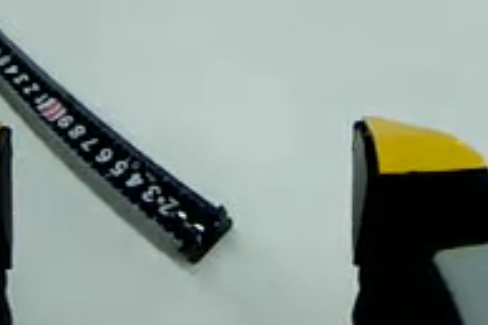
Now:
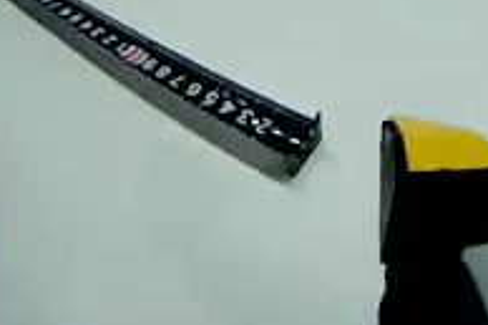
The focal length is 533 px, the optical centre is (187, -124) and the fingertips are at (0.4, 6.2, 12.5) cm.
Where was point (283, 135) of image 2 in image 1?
[187, 220]
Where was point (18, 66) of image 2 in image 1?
out of view
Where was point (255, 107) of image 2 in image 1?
[163, 184]
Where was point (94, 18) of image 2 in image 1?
[20, 63]
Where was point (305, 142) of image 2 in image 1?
[210, 229]
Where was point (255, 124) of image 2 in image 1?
[160, 203]
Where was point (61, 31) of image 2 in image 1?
out of view
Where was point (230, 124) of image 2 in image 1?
[133, 201]
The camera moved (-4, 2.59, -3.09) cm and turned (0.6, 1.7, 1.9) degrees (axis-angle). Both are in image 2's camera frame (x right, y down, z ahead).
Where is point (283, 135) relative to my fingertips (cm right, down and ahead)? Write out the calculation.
Same point in image 1: (187, 220)
Lens distortion: too large to triangulate
Estimated depth ≈ 20.2 cm
Right of the camera ≈ 4.0 cm
Down from the camera ≈ 10.8 cm
From the fingertips = (right, down, depth) − fingertips = (4.0, 10.8, 20.2) − (0.4, 6.2, 12.5) = (3.6, 4.6, 7.7) cm
Between the fingers? no
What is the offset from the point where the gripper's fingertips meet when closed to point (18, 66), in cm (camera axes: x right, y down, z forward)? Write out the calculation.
Same point in image 1: out of view, so can't triangulate
Estimated depth ≈ 28.1 cm
Right of the camera ≈ -9.7 cm
Down from the camera ≈ 10.9 cm
From the fingertips = (right, down, depth) − fingertips = (-9.7, 10.9, 28.1) − (0.4, 6.2, 12.5) = (-10.1, 4.7, 15.6) cm
Between the fingers? no
